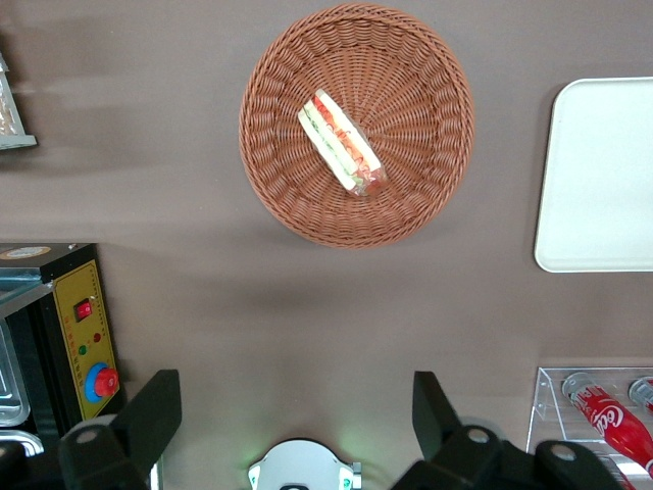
For the spot at pixel [388, 437] versus the spot at pixel [404, 239], closer to the camera is the spot at pixel [404, 239].
The estimated depth of the spot at pixel [202, 52] from the camera is 52.5 cm.
Looking at the spot at pixel [429, 62] and the spot at pixel [271, 417], the one further back is the spot at pixel [271, 417].
